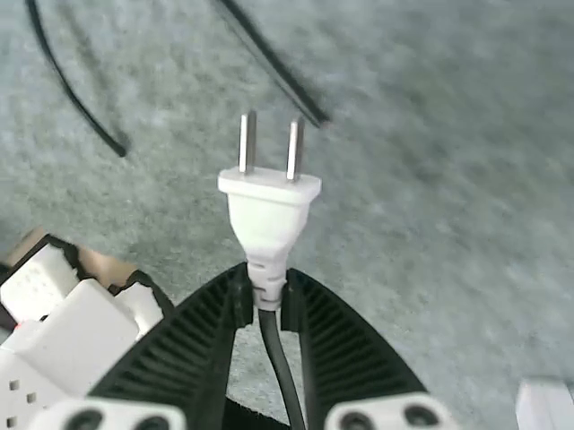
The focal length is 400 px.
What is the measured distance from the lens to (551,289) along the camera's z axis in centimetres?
17.6

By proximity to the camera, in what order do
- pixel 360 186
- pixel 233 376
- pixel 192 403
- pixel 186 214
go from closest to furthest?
1. pixel 192 403
2. pixel 360 186
3. pixel 186 214
4. pixel 233 376

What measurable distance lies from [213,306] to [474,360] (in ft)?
0.524

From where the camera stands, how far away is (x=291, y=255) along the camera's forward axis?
196mm

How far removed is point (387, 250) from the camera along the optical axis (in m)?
0.183

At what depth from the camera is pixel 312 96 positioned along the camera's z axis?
0.154 metres

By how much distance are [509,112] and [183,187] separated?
137 mm

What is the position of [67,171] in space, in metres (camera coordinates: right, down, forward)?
(-0.111, -0.021, 0.197)

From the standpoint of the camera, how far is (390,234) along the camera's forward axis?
17.8 centimetres

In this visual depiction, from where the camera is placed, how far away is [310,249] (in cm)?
19.2

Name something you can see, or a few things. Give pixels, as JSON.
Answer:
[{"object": "white two-prong plug", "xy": [270, 202]}]

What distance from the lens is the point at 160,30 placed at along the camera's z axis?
0.504 ft

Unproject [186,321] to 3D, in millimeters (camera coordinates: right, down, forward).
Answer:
(-27, 26, 99)

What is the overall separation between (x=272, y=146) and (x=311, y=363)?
9.9 centimetres

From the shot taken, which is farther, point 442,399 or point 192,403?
point 442,399

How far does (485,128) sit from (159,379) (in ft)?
0.438

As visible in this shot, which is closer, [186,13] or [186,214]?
[186,13]

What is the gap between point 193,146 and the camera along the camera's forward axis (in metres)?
0.176
